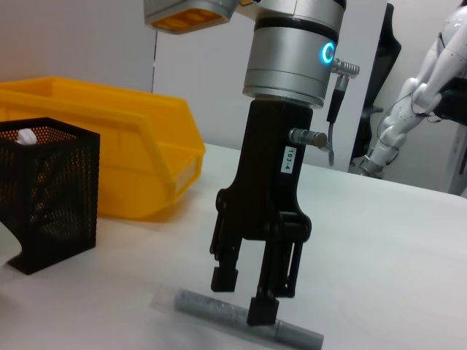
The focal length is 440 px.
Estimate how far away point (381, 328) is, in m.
0.359
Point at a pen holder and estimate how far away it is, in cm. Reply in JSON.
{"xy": [49, 178], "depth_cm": 35.1}
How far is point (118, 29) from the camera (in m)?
0.721
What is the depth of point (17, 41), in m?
0.522
